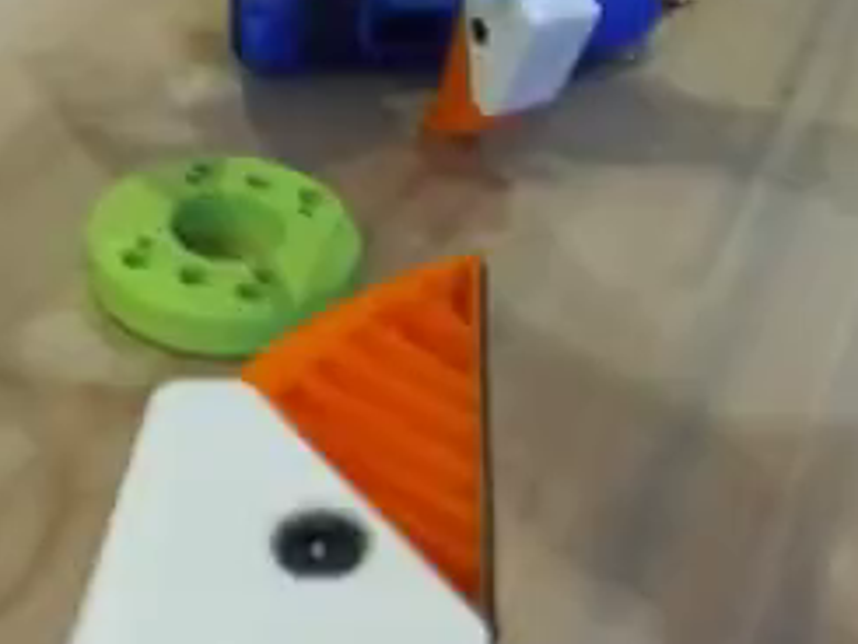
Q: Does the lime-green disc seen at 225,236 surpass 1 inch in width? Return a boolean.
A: True
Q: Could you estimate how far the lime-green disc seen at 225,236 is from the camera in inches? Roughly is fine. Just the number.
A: 17
